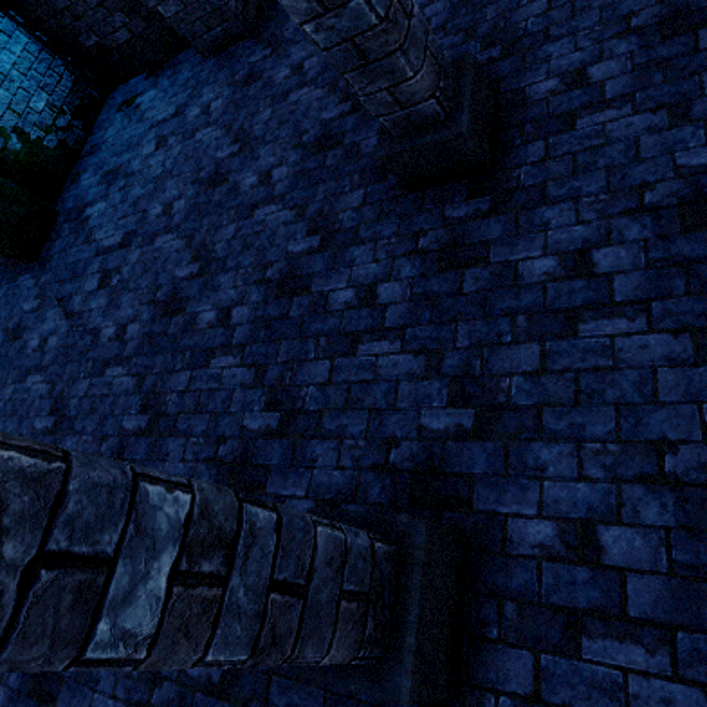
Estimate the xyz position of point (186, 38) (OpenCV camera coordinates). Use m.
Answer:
(-2.20, -4.17, 7.24)

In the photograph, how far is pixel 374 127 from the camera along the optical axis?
4860 millimetres

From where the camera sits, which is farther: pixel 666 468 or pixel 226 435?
pixel 226 435

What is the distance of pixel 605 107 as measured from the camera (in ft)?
11.7

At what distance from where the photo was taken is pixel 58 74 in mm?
8458

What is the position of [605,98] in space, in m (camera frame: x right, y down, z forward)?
(1.68, -1.70, 3.58)

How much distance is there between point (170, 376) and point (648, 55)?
4.44 m

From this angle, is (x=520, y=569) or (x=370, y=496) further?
(x=370, y=496)

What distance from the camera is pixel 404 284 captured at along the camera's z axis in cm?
400

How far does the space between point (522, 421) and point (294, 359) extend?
5.97 feet

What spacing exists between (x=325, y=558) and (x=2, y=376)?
6.22 metres

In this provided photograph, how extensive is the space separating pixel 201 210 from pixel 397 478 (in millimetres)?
3837

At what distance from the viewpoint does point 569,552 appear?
2808 mm

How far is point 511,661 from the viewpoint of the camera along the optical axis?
2.81m

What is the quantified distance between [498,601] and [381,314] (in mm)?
1889

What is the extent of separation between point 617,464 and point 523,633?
2.92ft

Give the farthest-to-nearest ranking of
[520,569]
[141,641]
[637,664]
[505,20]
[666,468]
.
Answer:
[505,20] → [520,569] → [666,468] → [637,664] → [141,641]

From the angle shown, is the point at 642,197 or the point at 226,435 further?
the point at 226,435

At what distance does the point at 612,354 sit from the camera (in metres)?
2.99

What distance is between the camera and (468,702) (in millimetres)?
2856

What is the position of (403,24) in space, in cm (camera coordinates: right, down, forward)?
(29, -193, 314)

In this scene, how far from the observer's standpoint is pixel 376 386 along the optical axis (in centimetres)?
382

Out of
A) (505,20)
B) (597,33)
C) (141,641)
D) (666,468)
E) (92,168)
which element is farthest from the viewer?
(92,168)
